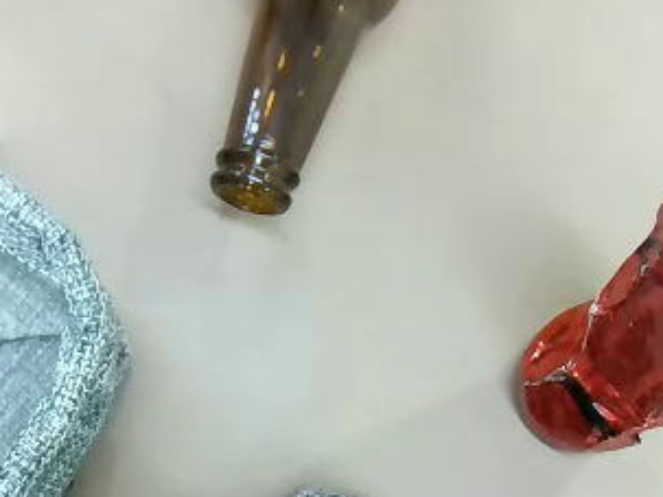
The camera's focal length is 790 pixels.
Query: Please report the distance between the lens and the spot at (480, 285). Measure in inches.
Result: 11.1
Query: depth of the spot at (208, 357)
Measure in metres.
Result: 0.251
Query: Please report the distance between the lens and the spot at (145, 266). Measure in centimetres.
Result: 25.3
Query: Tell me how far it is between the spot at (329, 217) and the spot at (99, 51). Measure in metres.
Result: 0.100
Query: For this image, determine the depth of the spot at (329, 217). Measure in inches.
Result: 10.8
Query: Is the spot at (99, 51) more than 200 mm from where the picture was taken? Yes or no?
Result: yes
